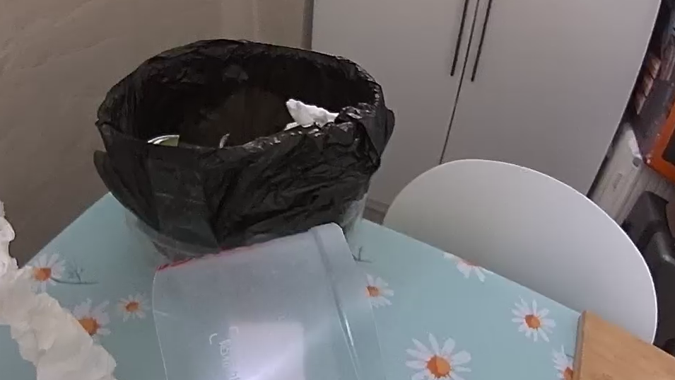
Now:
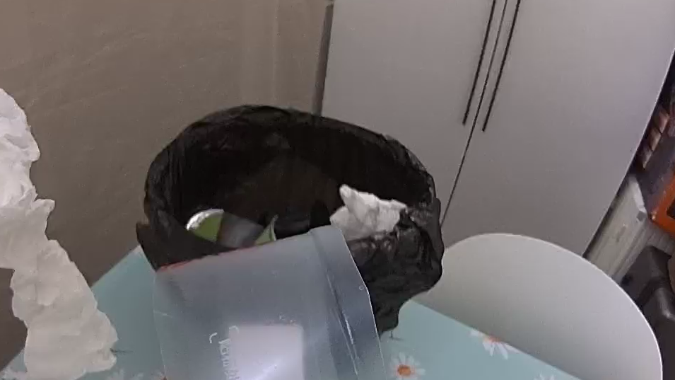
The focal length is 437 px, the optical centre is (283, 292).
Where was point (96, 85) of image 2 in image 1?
[73, 45]
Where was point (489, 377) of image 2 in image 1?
[464, 299]
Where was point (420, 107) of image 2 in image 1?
[407, 59]
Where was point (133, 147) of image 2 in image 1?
hidden
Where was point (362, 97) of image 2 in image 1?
[350, 52]
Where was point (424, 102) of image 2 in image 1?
[411, 54]
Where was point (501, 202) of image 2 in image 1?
[495, 152]
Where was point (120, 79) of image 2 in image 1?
[97, 38]
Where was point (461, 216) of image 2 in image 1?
hidden
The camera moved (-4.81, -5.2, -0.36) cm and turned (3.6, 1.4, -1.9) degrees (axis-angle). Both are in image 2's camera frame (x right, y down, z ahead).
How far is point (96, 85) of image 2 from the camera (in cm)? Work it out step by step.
Match in image 1: (73, 45)
Lens distortion: too large to triangulate
Depth ≈ 57.9 cm
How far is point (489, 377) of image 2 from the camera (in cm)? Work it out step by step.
Match in image 1: (464, 299)
Lens distortion: too large to triangulate
Depth ≈ 43.3 cm
